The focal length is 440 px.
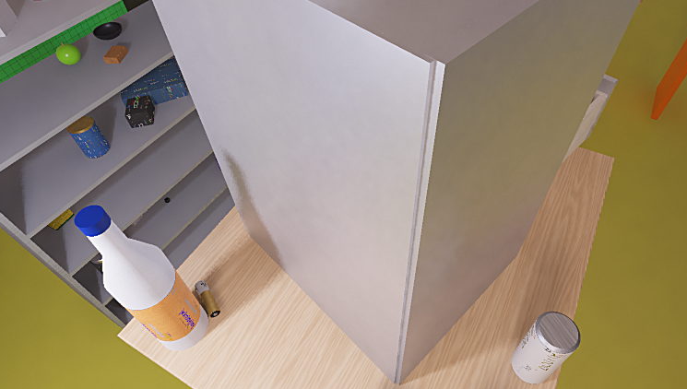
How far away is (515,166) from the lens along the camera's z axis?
1.343ft

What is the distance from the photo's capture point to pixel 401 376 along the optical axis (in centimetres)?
60.3

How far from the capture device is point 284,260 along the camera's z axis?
27.86 inches

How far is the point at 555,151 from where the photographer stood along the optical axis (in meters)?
0.498

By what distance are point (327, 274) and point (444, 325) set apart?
0.191 metres

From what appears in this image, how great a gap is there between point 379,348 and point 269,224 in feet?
0.763

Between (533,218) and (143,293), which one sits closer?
(143,293)

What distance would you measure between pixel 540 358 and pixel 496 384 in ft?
0.339

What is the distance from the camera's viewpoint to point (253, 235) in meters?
0.783

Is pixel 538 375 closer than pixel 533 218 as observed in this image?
Yes

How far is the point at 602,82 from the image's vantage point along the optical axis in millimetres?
635

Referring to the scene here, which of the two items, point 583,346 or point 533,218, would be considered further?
point 583,346

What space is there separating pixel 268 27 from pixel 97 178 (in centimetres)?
118.0

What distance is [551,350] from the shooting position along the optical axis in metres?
0.522

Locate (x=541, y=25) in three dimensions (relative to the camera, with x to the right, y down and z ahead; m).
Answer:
(0.123, -0.105, 0.265)

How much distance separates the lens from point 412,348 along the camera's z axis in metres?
0.550

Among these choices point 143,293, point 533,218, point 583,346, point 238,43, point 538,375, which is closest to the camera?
point 238,43

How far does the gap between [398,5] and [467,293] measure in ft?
1.517

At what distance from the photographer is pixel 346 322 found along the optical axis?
0.635m

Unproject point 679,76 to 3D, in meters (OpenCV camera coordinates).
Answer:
(1.584, -0.555, 2.008)

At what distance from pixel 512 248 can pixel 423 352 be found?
0.208m

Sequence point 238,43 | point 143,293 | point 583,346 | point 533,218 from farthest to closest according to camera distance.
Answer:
point 583,346 → point 533,218 → point 143,293 → point 238,43

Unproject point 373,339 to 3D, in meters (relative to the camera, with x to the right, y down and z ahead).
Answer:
(0.040, 0.191, 0.577)
